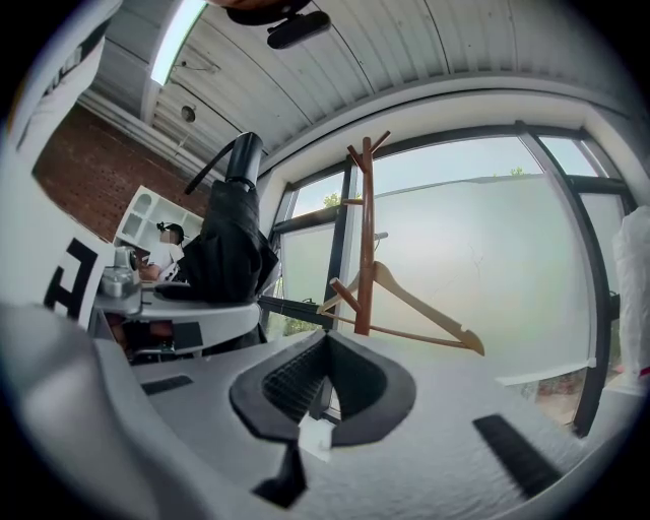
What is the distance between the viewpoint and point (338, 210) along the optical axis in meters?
1.182

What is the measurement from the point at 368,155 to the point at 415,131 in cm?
111.3

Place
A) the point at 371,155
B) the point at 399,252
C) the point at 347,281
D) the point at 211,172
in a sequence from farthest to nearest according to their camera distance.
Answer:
the point at 211,172 → the point at 347,281 → the point at 399,252 → the point at 371,155

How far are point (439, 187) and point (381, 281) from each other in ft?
3.297

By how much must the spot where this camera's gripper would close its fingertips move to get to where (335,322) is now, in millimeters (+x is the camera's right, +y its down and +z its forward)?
(61, 348, 792)

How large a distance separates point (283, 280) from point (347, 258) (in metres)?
0.742

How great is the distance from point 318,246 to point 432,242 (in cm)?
88.2

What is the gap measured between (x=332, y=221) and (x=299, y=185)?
2.957 ft

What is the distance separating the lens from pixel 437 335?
2.053 ft

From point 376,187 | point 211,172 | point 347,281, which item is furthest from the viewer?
point 211,172

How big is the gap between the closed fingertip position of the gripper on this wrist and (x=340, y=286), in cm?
16.7

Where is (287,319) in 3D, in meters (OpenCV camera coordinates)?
(-0.340, 0.545, 1.266)

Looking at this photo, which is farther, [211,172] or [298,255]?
[211,172]

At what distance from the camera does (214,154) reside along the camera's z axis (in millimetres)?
1759

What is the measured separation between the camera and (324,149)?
4.422 ft

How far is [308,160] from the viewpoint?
1506 mm

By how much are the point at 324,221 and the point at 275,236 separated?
617 mm

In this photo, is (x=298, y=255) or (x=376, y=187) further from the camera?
(x=298, y=255)

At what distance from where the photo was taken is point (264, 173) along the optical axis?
1860 millimetres

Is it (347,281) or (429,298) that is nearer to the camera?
(429,298)

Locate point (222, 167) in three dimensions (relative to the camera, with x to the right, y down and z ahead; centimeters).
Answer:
(-168.5, -146.3, 200.1)

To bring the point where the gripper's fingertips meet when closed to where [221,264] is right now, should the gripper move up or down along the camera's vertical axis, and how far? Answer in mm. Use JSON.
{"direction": "up", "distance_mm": 46}

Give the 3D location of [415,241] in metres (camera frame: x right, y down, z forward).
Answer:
(0.539, -0.097, 0.852)

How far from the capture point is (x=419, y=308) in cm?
21.6

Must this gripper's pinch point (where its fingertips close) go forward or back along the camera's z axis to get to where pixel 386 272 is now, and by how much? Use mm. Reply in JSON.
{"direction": "forward", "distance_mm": 186}

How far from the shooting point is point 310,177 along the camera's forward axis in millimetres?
1713

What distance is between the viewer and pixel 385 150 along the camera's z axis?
1.200 metres
